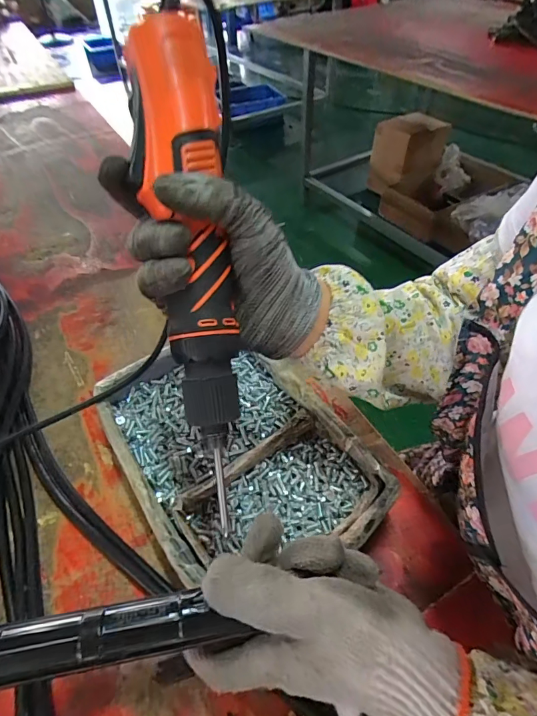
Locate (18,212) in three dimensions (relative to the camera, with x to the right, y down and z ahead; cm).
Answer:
(-44.4, -25.9, 72.3)

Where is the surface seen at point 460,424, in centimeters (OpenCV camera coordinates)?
(14.7, 5.1, 31.1)

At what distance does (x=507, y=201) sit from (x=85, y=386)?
1911mm

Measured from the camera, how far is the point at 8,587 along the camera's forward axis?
331 millimetres

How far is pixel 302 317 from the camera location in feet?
0.827

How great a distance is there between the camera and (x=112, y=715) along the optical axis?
11.03 inches

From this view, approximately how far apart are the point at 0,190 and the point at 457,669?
961 mm

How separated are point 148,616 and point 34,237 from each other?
25.92 inches

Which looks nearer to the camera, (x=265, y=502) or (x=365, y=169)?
(x=265, y=502)

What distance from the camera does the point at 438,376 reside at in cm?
32.0

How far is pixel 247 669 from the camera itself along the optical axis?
22.6cm

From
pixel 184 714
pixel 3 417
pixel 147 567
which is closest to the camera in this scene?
pixel 184 714

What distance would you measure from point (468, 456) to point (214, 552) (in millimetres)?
203

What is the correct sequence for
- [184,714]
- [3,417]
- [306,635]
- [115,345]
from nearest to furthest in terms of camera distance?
[306,635]
[184,714]
[3,417]
[115,345]

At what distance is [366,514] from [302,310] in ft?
0.552

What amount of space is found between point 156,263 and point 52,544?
0.290 meters

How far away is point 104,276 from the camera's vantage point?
606mm

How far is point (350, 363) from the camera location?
0.900 feet

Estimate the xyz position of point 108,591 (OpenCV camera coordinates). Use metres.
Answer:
(-0.130, 0.189, 0.331)

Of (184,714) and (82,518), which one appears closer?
(184,714)

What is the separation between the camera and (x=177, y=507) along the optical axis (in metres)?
0.326

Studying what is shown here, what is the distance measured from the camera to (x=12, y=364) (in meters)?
0.475

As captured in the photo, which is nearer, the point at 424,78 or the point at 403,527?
the point at 403,527
